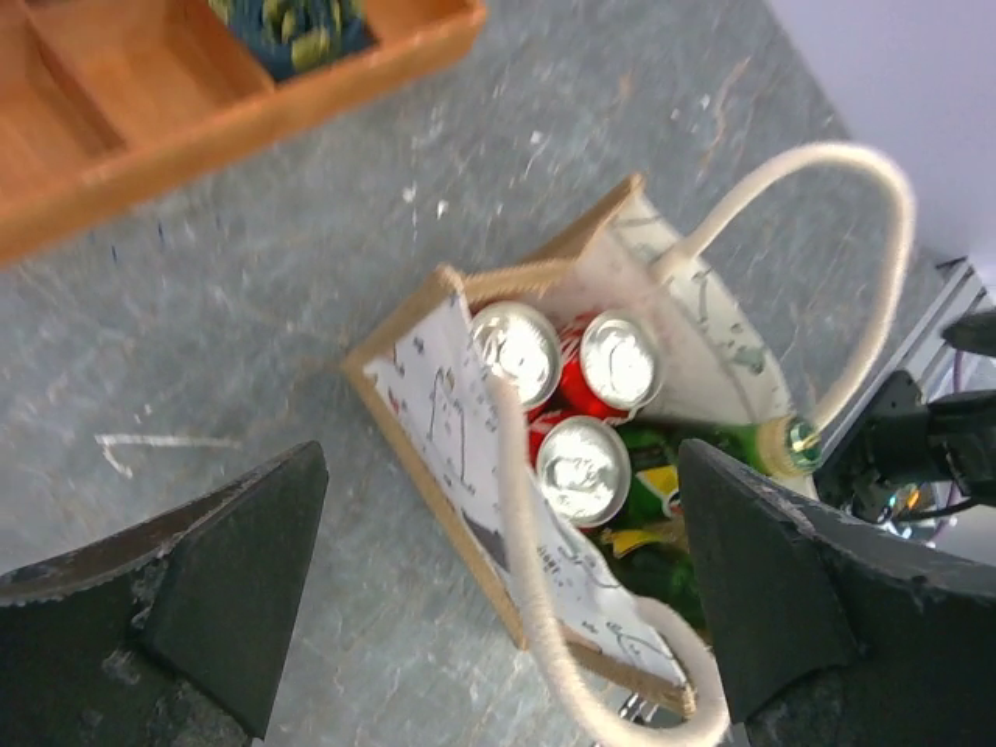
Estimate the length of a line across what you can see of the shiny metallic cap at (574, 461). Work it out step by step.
Real span: about 5.3 cm
Endpoints: (547, 434), (620, 506)
Apparent span = sqrt((620 - 547)^2 + (506 - 434)^2) = 103 px
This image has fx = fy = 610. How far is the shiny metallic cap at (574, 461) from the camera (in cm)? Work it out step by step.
Depth = focal length * real span / apparent span = 610 * 5.3 / 103 = 31.4 cm
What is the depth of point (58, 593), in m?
0.064
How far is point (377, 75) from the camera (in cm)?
40.0
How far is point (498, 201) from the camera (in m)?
0.454
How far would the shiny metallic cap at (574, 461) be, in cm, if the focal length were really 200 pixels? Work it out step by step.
Depth = focal length * real span / apparent span = 200 * 5.3 / 103 = 10.3 cm
